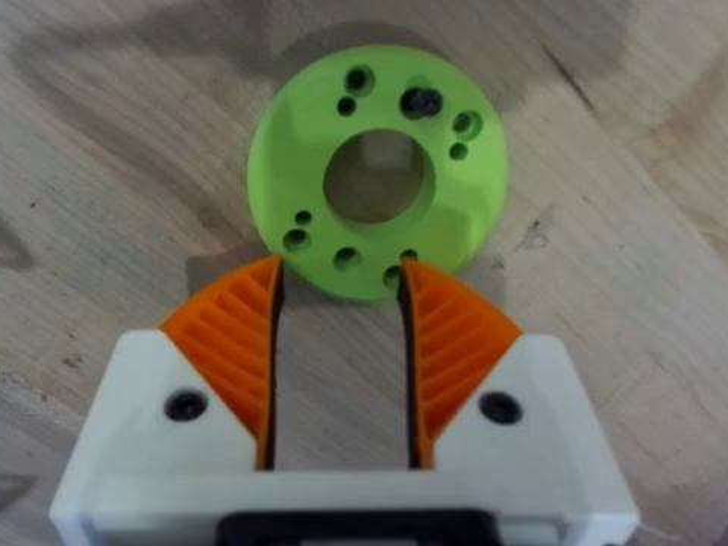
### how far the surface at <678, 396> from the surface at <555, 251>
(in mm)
99 millimeters

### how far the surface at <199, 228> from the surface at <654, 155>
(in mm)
173 millimeters

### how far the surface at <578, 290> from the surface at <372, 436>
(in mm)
107 millimeters

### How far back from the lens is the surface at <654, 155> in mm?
216 millimeters

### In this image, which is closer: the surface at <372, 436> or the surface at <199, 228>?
the surface at <199, 228>

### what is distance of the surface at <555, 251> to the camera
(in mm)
225 millimeters

